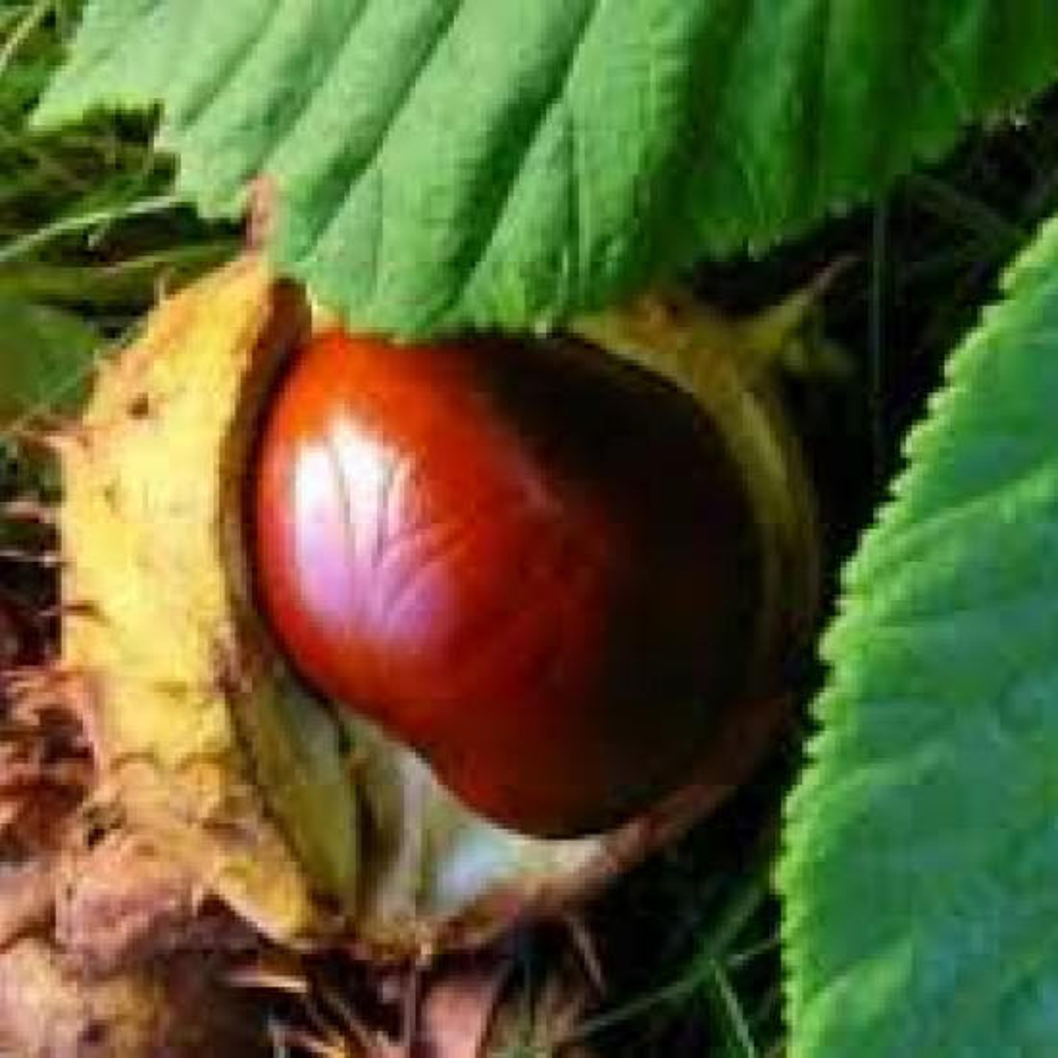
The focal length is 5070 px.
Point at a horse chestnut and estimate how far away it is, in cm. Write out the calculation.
Position in the image: (508, 568)
Edge pixels: (281, 379), (712, 730)
Size in pixels = sqrt((712 - 281)**2 + (730 - 379)**2) = 556 px
Actual size ~ 3.4 cm
Distance = focal length * actual size / size in pixels = 5070 * 3.4 / 556 = 31.0 cm
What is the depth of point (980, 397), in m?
0.234
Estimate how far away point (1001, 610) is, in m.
0.232
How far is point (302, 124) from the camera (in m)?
0.273
